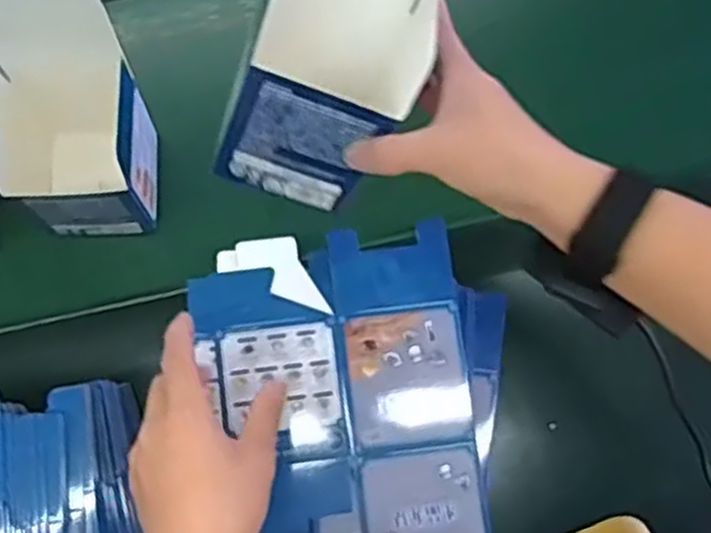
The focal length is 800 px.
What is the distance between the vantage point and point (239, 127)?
0.436m

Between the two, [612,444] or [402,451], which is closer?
[402,451]

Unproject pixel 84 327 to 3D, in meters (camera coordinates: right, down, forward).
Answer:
(-0.209, 0.047, 0.609)

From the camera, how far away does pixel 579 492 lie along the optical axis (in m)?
0.609

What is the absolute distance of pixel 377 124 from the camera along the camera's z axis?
0.419 m

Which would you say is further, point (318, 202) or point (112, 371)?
point (112, 371)

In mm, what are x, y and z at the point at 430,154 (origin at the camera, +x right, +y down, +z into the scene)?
(38, -57, 412)

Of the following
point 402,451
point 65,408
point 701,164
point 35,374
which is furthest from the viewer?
point 701,164

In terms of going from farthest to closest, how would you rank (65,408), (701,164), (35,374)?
(701,164) > (35,374) > (65,408)

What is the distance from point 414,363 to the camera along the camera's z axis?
1.697 ft

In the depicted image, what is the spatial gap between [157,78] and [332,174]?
241 mm

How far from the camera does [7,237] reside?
588mm

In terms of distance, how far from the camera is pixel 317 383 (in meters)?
0.511

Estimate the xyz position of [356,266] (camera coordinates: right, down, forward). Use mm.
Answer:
(1, 0, 523)

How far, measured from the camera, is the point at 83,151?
2.025ft

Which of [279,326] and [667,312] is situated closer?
[667,312]

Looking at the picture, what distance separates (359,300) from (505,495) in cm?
21.6

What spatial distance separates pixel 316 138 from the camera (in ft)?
1.413

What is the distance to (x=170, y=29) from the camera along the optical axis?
2.076 ft

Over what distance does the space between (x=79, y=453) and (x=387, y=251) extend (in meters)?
0.228

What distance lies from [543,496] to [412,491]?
160 millimetres

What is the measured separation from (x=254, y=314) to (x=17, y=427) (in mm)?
160

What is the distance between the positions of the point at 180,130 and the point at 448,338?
0.870 ft
